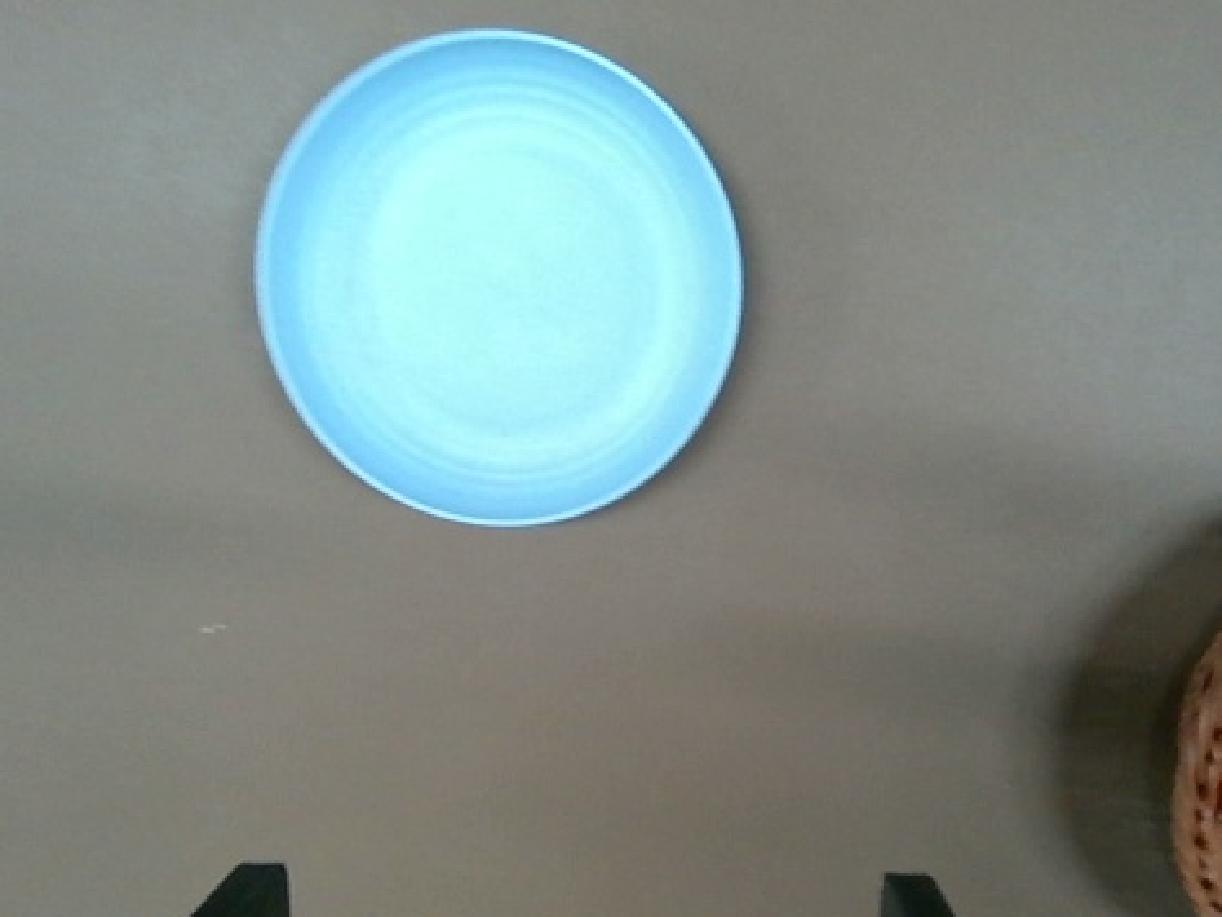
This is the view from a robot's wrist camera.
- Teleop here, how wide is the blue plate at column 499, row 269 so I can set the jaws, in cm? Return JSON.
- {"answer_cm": 19.8}
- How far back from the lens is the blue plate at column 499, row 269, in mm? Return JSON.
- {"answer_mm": 427}
